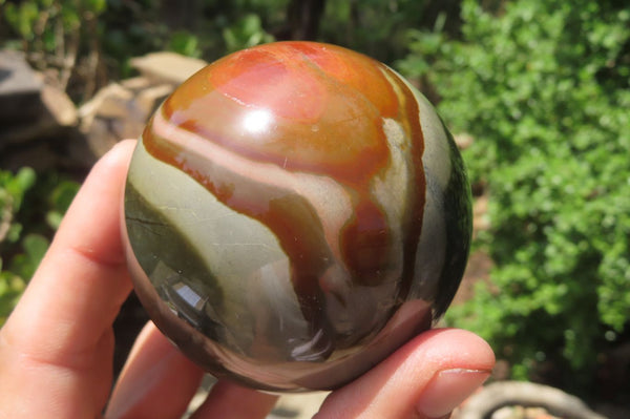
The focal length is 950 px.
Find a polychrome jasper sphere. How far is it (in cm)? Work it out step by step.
Location: (294, 215)
Edge pixels: (184, 351), (407, 83)
Size in the image = sqrt((407 - 184)^2 + (351 - 83)^2) = 349 px
Physical size: about 6.4 cm
Depth = focal length * physical size / size in the image = 950 * 6.4 / 349 = 17.4 cm
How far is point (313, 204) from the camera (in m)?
0.17
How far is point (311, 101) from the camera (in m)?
0.17
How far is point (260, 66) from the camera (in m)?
0.18
